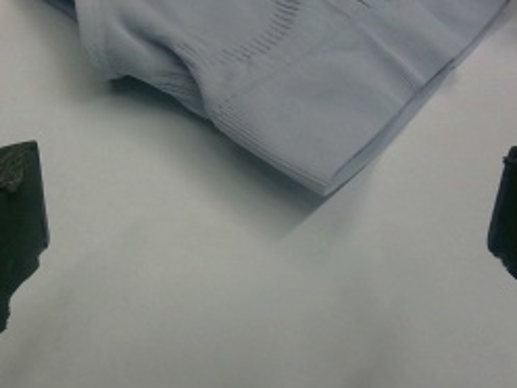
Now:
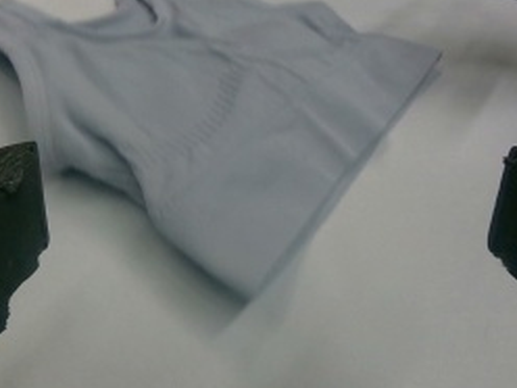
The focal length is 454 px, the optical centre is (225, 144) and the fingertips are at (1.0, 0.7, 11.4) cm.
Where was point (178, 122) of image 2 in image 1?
[235, 34]
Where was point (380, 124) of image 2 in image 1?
[449, 54]
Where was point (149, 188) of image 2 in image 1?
[207, 85]
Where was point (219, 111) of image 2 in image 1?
[278, 27]
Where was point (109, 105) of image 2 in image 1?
[163, 15]
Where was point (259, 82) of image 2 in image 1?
[319, 3]
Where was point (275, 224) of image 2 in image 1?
[342, 130]
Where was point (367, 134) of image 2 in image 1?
[436, 62]
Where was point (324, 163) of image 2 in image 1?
[390, 84]
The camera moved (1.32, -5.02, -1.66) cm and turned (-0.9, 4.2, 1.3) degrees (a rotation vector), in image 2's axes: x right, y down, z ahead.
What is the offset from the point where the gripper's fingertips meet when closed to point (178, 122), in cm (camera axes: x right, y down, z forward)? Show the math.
Match in image 1: (235, 34)
Lens distortion: small
With the camera's turn undone = (235, 34) rotated by (0.9, -4.2, -1.3) degrees = (199, 26)
Shift in y = 26 - 122 = -96 px
Pixels from centre = 26 - 144 = -118 px
Depth = (focal length × move down - pixels from centre × move ahead) / shift = (454 × (-5.02) - (-118) × (-1.66)) / (-96) = (-2279.08 - 195.88) / (-96) = -2474.96 / (-96) = 25.8 cm
Right of the camera = (x - centre x) × depth / focal length = (178 - 225) × 25.8 / 454 = -2.7 cm
Down from the camera = (y - centre y) × depth / focal length = (122 - 144) × 25.8 / 454 = -1.3 cm
From the fingertips = (right, down, depth) - fingertips = (-2.7, -1.3, 25.8) - (1.0, 0.7, 11.4) = (-3.7, -2.0, 14.4) cm
Is that point where the fingertips would close? no
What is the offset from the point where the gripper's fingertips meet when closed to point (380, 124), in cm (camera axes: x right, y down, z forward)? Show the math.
Match in image 1: (449, 54)
Lens distortion: small
With the camera's turn undone = (449, 54) rotated by (0.9, -4.2, -1.3) degrees = (408, 45)
Shift in y = 45 - 124 = -79 px
Pixels from centre = 45 - 144 = -99 px
Depth = (focal length × move down - pixels from centre × move ahead) / shift = (454 × (-5.02) - (-99) × (-1.66)) / (-79) = (-2279.08 - 164.34) / (-79) = -2443.42 / (-79) = 30.9 cm
Right of the camera = (x - centre x) × depth / focal length = (380 - 225) × 30.9 / 454 = 10.5 cm
Down from the camera = (y - centre y) × depth / focal length = (124 - 144) × 30.9 / 454 = -1.4 cm
From the fingertips = (right, down, depth) - fingertips = (10.5, -1.4, 30.9) - (1.0, 0.7, 11.4) = (9.5, -2.1, 19.5) cm
Is that point where the fingertips would close? no
